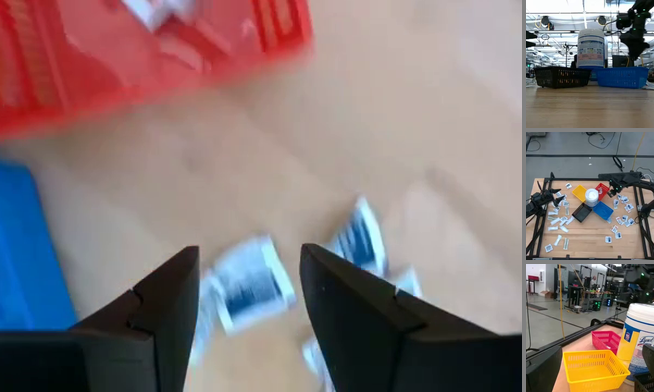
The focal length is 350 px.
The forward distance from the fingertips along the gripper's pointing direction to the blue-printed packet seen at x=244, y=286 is 90 millimeters.
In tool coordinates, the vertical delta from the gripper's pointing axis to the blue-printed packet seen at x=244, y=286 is 72 millimeters down.
